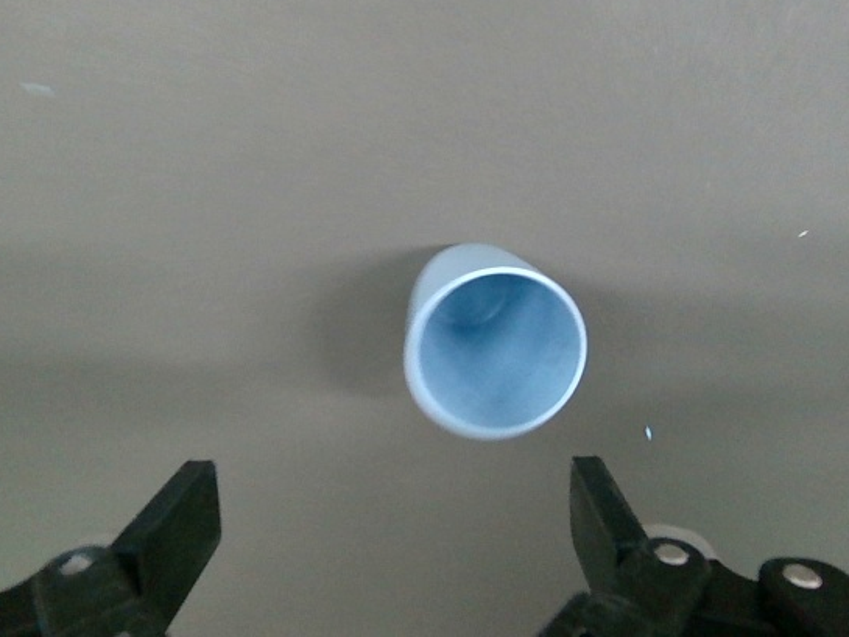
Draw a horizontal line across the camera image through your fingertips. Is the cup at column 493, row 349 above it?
Yes.
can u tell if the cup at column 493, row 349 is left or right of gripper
Pretty sure it's right.
